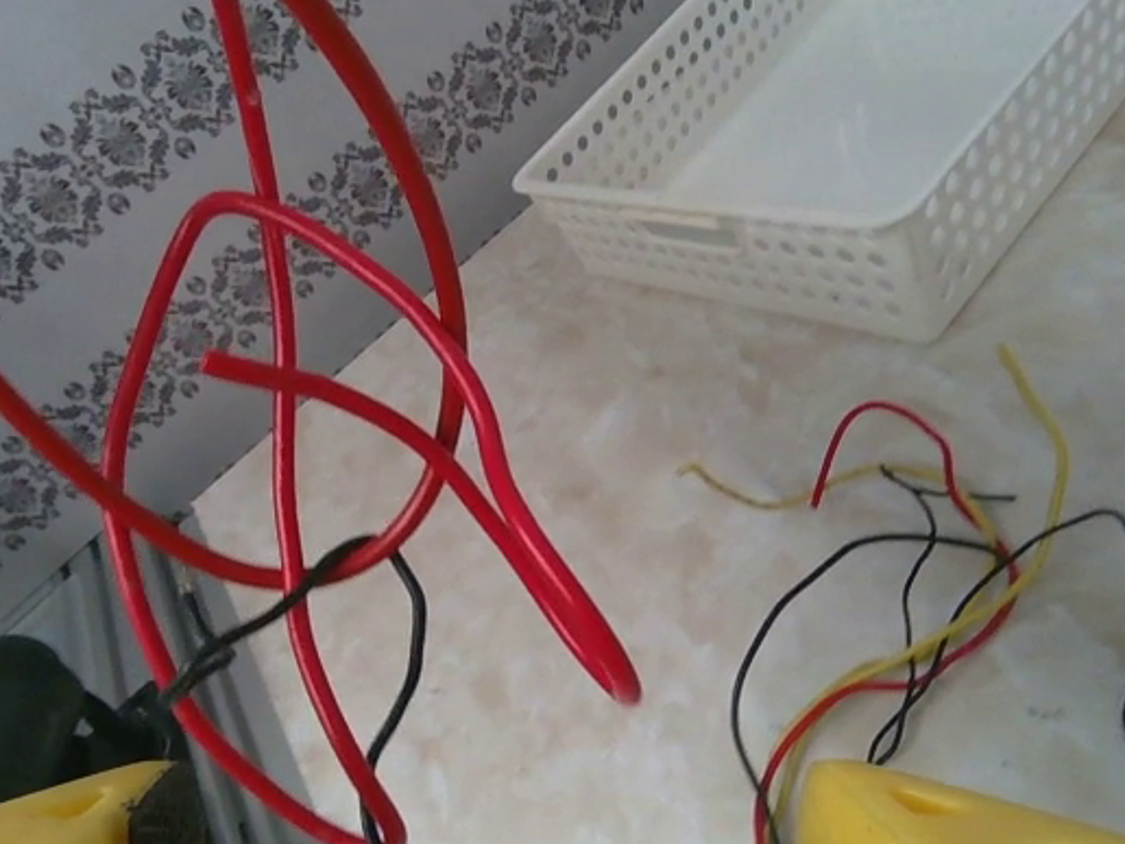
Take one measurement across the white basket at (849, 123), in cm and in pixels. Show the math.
Actual size ≈ 27.4 cm
Edge pixels: (548, 143), (1086, 143)
Size in pixels = 1086 - 548 = 538 px
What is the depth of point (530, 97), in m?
0.688
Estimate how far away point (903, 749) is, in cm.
28.4
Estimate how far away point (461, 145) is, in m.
0.680
